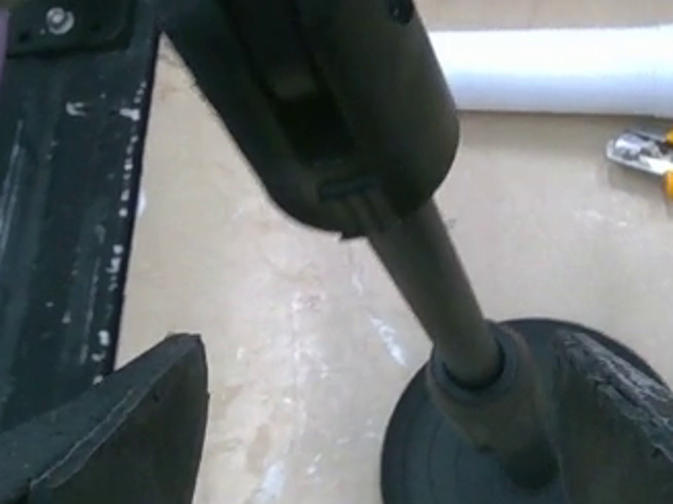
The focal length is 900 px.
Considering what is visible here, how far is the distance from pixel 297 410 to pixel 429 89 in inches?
10.79

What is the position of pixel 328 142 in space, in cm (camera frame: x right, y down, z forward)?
(-0.1, -1.1, 8.6)

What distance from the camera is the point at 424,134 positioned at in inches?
3.61

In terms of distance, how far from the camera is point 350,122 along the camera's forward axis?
83 mm

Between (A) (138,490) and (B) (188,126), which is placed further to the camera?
(B) (188,126)

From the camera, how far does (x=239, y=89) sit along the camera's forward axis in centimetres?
7.9

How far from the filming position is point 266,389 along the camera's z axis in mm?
360

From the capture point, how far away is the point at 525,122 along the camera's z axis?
1.217 feet

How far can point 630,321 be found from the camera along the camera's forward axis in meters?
0.328

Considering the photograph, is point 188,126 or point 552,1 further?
point 188,126

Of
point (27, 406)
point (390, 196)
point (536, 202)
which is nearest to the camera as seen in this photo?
point (390, 196)

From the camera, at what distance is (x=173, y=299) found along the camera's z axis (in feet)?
1.272

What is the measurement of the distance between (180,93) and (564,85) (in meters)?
0.187

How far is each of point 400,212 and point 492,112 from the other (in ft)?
0.955

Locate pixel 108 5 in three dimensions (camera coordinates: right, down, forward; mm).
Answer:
(-115, -125, 451)

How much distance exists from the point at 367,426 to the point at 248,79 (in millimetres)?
277

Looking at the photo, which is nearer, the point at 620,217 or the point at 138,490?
the point at 138,490

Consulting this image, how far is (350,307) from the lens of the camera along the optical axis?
1.191 ft

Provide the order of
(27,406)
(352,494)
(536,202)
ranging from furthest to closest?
(27,406)
(536,202)
(352,494)

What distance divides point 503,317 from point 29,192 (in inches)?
9.03

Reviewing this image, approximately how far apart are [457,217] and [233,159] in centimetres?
10.8

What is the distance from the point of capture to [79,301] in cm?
39.7

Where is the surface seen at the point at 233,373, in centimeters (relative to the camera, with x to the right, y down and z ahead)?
(-4.1, 4.8, 36.7)
